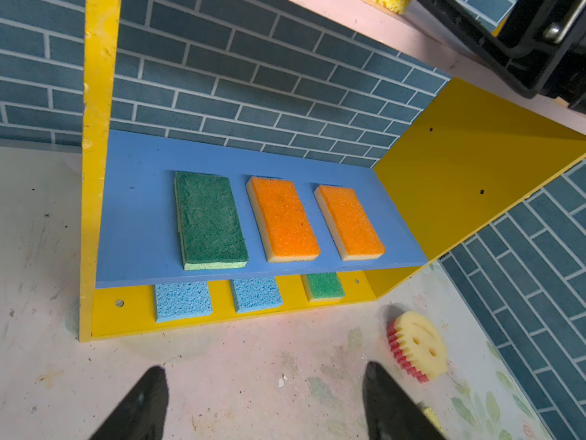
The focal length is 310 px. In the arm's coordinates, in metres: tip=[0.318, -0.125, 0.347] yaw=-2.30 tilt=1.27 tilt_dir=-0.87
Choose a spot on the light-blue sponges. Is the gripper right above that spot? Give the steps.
Light-blue sponges: pixel (183, 301)
Where the gripper would land: below the image
Gap right in the image ≈ 0.027 m
Gap up in the image ≈ 0.177 m
Image right, in the arm's axes = (cos(yaw), sin(yaw)) = (cos(-2.30), sin(-2.30)) = (-0.666, -0.746)
Image up, in the arm's axes = (-sin(yaw), cos(yaw)) = (0.746, -0.666)
Move = gap right · image right + gap up · image up = 0.027 · (-0.666, -0.746) + 0.177 · (0.746, -0.666) = (0.114, -0.138) m
Target = tip + move = (0.318, -0.125) + (0.114, -0.138) = (0.432, -0.263) m
Distance to move = √(0.114² + (-0.138)²) = 0.179 m
Lined up (within 0.02 m)? 0.179 ≥ 0.02, so no
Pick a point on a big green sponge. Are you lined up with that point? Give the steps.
Big green sponge: pixel (210, 223)
Where the gripper would land: below the image
Gap right in the image ≈ 0.017 m
Gap up in the image ≈ 0.197 m
Image right, in the arm's axes = (cos(yaw), sin(yaw)) = (cos(-2.30), sin(-2.30)) = (-0.666, -0.746)
Image up, in the arm's axes = (-sin(yaw), cos(yaw)) = (0.746, -0.666)
Move = gap right · image right + gap up · image up = 0.017 · (-0.666, -0.746) + 0.197 · (0.746, -0.666) = (0.136, -0.144) m
Target = tip + move = (0.318, -0.125) + (0.136, -0.144) = (0.454, -0.269) m
Distance to move = √(0.136² + (-0.144)²) = 0.198 m
Lined up (within 0.02 m)? 0.198 ≥ 0.02, so no
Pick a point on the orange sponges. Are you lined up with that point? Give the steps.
Orange sponges: pixel (284, 221)
Where the gripper would land: below the image
Gap right in the image ≈ 0.114 m
Gap up in the image ≈ 0.230 m
Image right, in the arm's axes = (cos(yaw), sin(yaw)) = (cos(-2.30), sin(-2.30)) = (-0.666, -0.746)
Image up, in the arm's axes = (-sin(yaw), cos(yaw)) = (0.746, -0.666)
Move = gap right · image right + gap up · image up = 0.114 · (-0.666, -0.746) + 0.230 · (0.746, -0.666) = (0.096, -0.238) m
Target = tip + move = (0.318, -0.125) + (0.096, -0.238) = (0.414, -0.363) m
Distance to move = √(0.096² + (-0.238)²) = 0.257 m
Lined up (within 0.02 m)? 0.257 ≥ 0.02, so no
